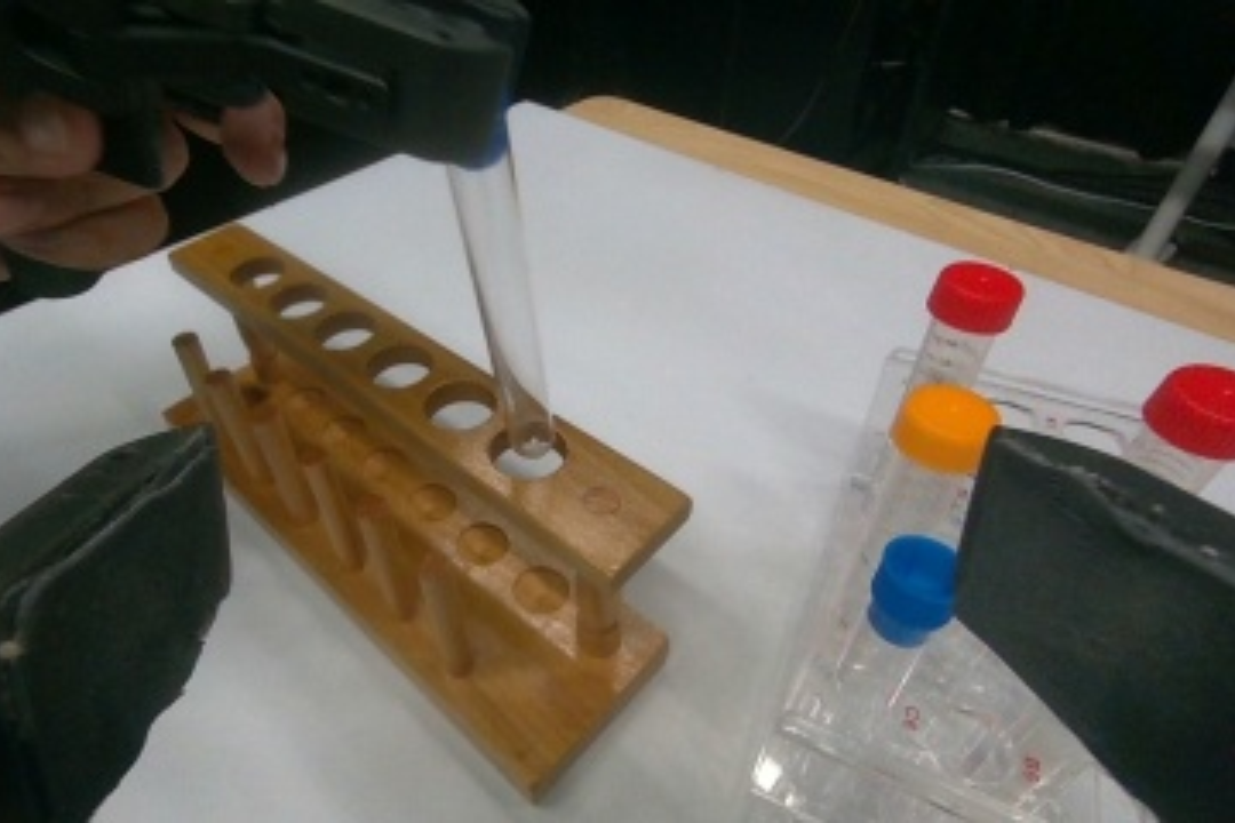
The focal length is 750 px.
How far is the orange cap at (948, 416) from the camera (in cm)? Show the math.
Real size ≈ 2.0 cm
Endpoints: (926, 463), (962, 389)
Size in the image = √((962 - 926)² + (463 - 389)²) = 82 px
Distance = focal length · real size / size in the image = 750 · 2.0 / 82 = 18.3 cm
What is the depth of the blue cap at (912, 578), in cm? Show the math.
Real size ≈ 2.3 cm
Endpoints: (907, 646), (916, 537)
Size in the image = √((916 - 907)² + (646 - 537)²) = 109 px
Distance = focal length · real size / size in the image = 750 · 2.3 / 109 = 15.8 cm
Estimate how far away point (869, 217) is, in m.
0.508
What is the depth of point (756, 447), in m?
0.331
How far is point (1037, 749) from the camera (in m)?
0.164
